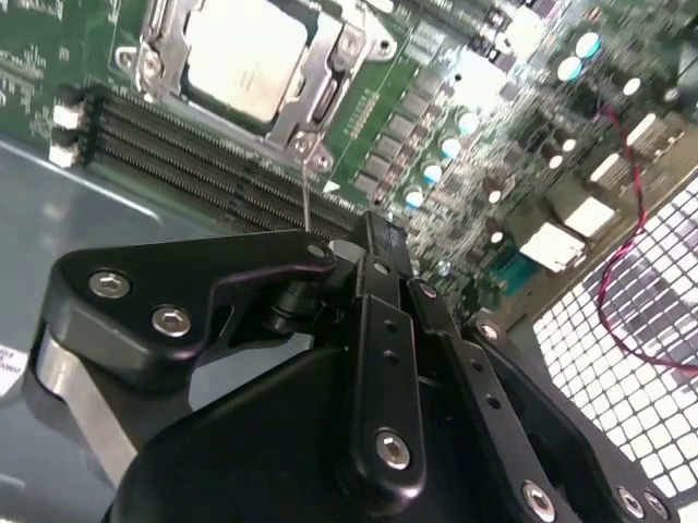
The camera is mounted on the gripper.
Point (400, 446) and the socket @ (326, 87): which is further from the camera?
The socket @ (326, 87)
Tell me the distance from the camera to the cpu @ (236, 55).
173 millimeters
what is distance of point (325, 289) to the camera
114 millimeters
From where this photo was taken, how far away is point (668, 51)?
165 millimeters
